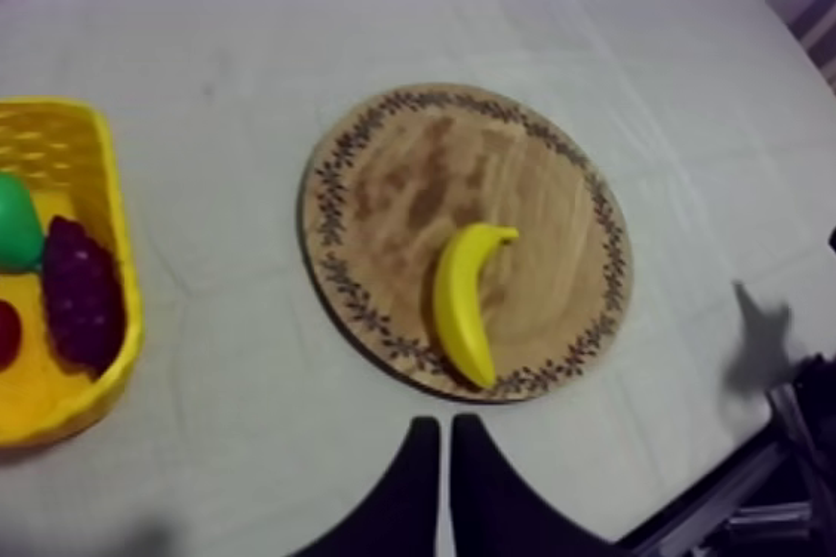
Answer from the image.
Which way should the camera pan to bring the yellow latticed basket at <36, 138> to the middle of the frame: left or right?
Left

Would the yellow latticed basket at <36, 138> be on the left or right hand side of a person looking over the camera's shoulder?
Left

